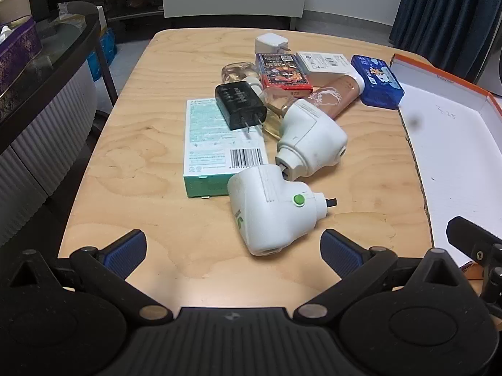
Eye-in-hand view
Q1. When the copper tube is dragged toward the photo's centre, which side of it trails, right or left?
(1) left (2) right
A1. 2

Q2. If the black charger at (239,104) were stacked directly on top of the copper tube, which way would the black charger at (239,104) have to shift sideways in the image: left or right?
(1) left (2) right
A2. 2

Q3. Would rotating the camera to the left push the blue tin at (376,80) further from the centre of view?
(1) no (2) yes
A3. 2

